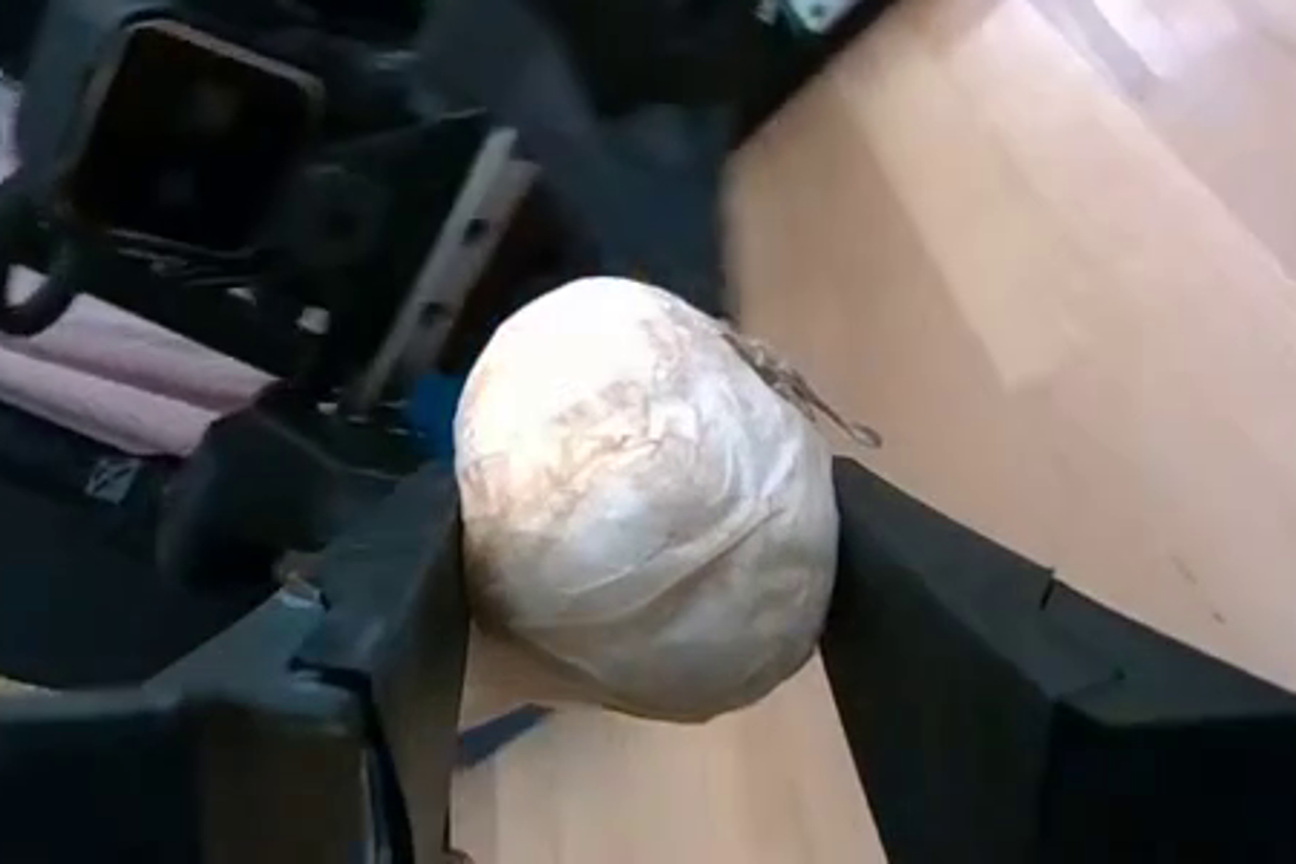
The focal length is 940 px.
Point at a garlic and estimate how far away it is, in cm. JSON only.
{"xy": [649, 496], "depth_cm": 8.3}
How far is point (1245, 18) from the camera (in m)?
0.35
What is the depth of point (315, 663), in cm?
6.1
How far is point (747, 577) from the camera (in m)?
0.08
